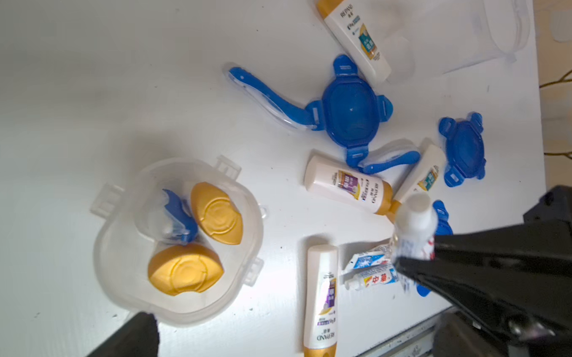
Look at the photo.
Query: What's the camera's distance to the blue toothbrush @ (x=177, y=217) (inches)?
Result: ~6.9 in
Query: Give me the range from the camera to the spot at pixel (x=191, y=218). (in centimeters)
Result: ~17.9 cm
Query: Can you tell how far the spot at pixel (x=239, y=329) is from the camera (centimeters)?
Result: ~29.9 cm
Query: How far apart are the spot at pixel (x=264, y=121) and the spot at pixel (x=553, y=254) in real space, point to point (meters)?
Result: ~0.247 m
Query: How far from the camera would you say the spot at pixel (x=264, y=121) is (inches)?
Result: ~12.0 in
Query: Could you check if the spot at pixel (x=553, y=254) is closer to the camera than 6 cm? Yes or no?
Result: no
